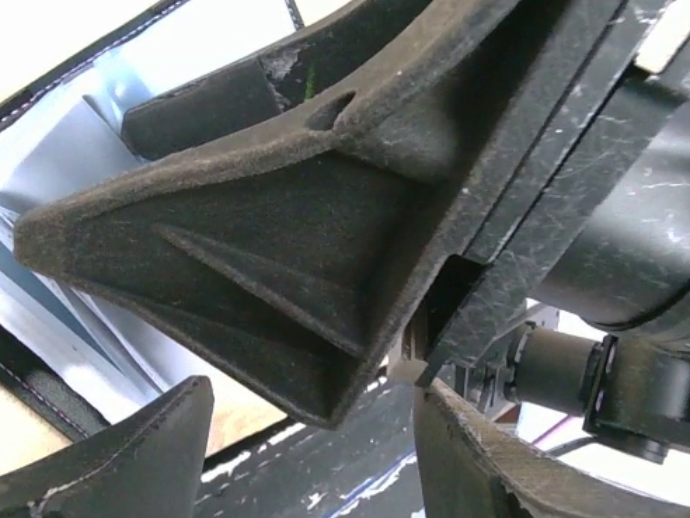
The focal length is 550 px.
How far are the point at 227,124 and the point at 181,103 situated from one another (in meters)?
0.01

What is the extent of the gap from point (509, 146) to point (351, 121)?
2.3cm

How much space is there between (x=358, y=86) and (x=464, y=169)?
0.02 metres

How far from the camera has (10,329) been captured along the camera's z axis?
14.9cm

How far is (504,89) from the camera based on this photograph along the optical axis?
7.5 cm

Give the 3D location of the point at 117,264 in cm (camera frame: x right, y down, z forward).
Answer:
(-4.8, 0.1, 11.5)

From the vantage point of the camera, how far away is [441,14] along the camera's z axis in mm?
77

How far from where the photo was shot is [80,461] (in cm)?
8.2

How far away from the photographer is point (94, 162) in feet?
0.52

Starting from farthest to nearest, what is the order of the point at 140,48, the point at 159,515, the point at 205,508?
the point at 205,508, the point at 140,48, the point at 159,515

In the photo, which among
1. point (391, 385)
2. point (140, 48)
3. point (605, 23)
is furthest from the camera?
point (391, 385)

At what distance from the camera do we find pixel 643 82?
0.08 metres

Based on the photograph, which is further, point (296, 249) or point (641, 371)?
point (641, 371)

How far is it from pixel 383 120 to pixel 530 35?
0.072ft

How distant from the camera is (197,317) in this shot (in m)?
0.12

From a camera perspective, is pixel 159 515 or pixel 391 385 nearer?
pixel 159 515

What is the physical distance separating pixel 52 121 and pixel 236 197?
0.08 m

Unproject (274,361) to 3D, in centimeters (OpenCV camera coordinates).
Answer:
(-1.6, 2.3, 12.0)

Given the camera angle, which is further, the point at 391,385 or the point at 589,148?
the point at 391,385

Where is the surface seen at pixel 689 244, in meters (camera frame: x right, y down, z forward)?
(0.068, -0.003, 0.108)

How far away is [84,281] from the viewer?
4.66 inches

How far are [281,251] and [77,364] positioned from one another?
9.8 centimetres

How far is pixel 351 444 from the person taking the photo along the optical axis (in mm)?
289
